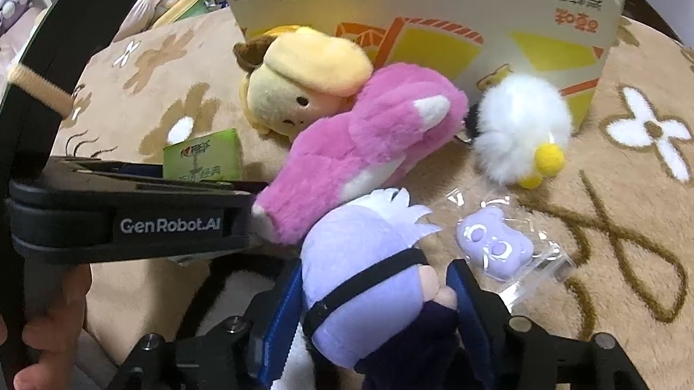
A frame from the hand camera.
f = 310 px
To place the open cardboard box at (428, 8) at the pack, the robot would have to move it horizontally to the left in the image.
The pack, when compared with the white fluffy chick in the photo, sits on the left.
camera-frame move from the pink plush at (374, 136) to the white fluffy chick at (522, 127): 7.1 cm right, 0.8 cm up and 0.9 cm forward
